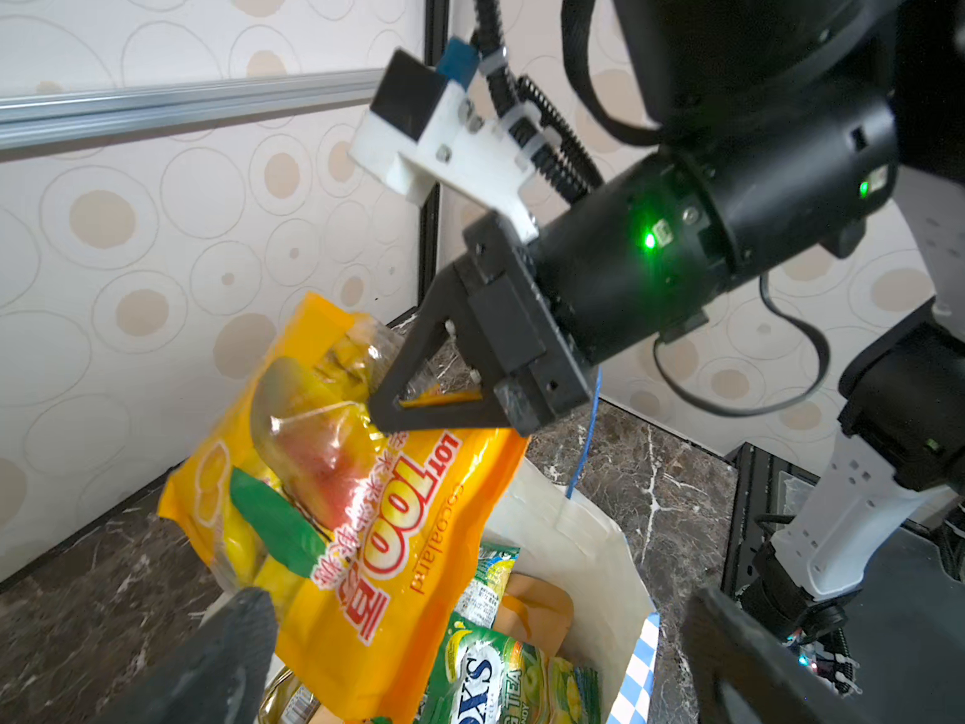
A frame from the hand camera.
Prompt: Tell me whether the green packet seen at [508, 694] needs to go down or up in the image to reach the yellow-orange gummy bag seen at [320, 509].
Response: up

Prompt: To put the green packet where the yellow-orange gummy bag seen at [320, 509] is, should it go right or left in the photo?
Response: left

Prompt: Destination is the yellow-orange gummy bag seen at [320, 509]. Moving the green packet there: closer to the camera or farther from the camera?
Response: closer

